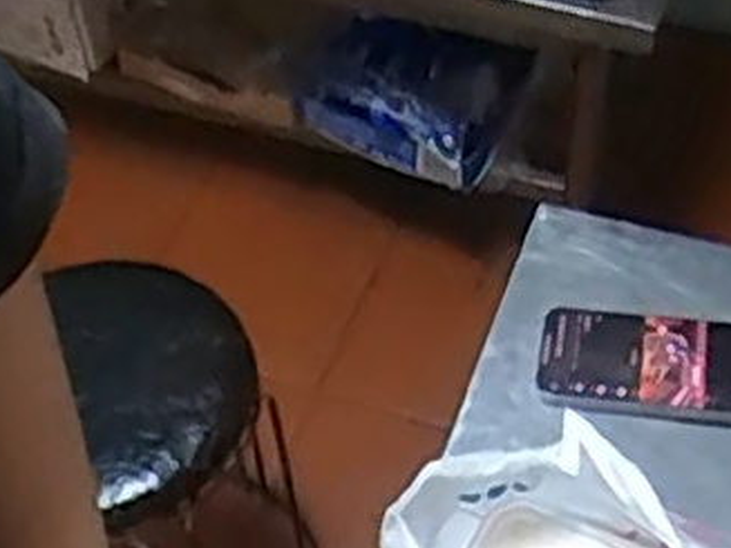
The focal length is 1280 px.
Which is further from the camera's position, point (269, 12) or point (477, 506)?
point (269, 12)

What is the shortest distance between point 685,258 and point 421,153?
0.929 metres

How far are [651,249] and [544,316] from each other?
9.6cm

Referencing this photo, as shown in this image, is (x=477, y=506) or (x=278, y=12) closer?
(x=477, y=506)

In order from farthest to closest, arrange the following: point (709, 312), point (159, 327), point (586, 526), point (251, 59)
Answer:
point (251, 59) > point (159, 327) > point (709, 312) > point (586, 526)

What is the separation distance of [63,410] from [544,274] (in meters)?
0.425

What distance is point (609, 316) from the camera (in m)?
0.771

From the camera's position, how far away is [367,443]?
1.632 metres

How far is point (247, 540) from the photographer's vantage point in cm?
157.5

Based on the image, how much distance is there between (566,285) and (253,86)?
3.420 feet

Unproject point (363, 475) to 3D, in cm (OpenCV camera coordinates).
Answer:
(-0.2, 25.0, 159.5)

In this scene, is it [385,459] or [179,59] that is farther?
[179,59]

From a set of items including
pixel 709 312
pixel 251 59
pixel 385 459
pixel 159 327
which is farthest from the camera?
pixel 251 59

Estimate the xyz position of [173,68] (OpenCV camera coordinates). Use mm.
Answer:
(-264, -285, 1828)

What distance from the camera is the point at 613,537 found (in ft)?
1.877

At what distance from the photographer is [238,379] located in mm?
1199

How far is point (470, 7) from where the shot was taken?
151.9 centimetres

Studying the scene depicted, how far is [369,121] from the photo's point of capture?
1.744 m

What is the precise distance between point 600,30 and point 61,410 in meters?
1.103

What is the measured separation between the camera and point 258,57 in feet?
5.783

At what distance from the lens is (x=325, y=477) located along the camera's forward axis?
160.3 centimetres

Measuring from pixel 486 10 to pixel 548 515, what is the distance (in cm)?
102.0

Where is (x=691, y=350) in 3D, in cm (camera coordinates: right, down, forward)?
(19.5, 4.5, 75.1)
